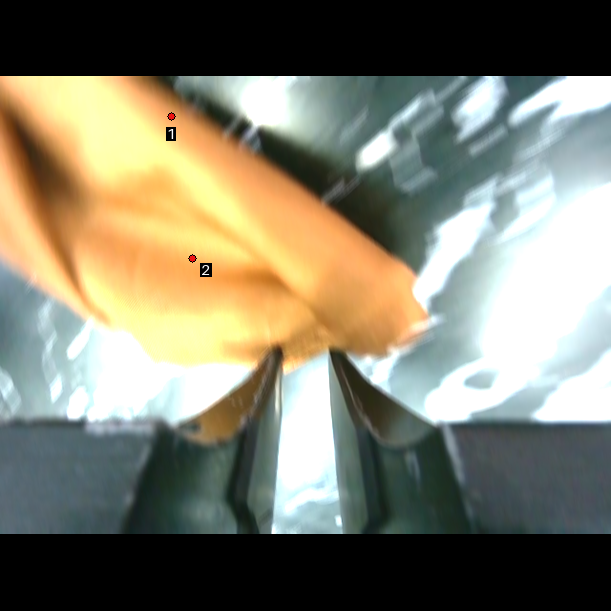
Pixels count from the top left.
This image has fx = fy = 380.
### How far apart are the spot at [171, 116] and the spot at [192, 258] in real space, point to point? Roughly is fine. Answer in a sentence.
A straight line from the spot at [171, 116] to the spot at [192, 258] would be 4cm long.

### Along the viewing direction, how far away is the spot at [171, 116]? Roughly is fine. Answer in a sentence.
The estimated depth of the spot at [171, 116] from the camera is 11cm.

